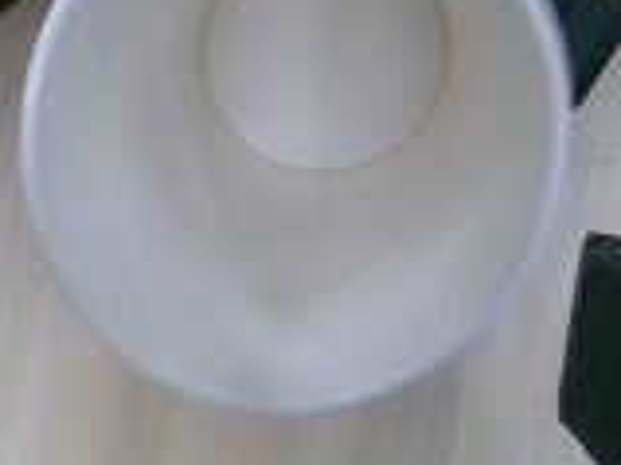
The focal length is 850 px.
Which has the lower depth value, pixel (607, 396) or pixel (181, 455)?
pixel (607, 396)
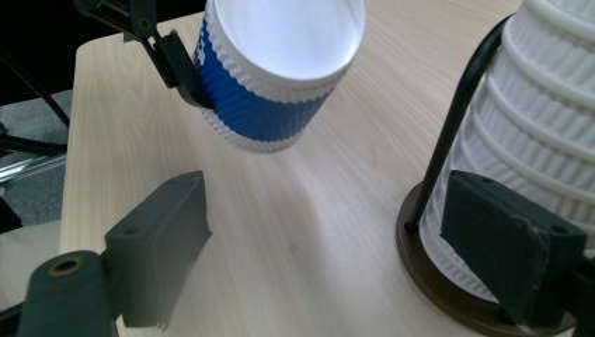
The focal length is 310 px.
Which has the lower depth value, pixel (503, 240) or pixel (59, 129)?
pixel (503, 240)
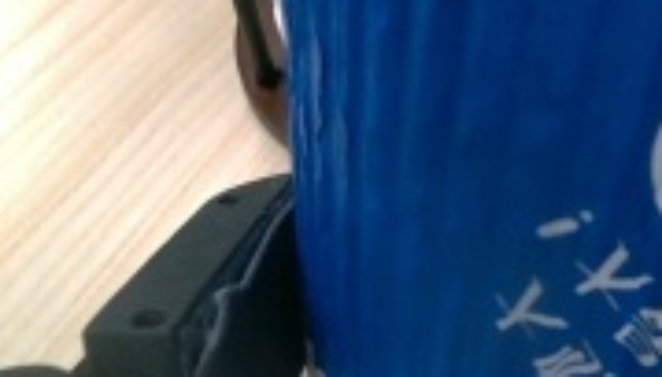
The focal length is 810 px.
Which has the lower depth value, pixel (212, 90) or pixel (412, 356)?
pixel (412, 356)
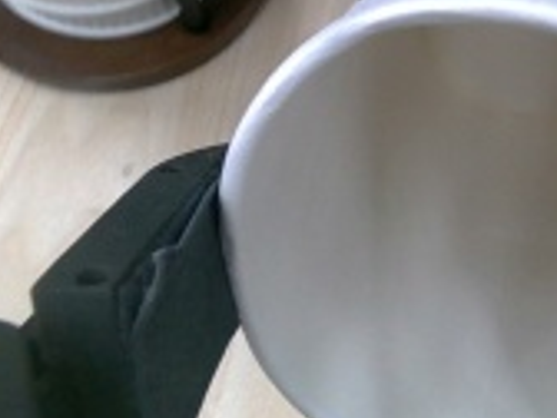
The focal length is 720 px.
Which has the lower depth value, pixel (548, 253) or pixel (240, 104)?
pixel (548, 253)
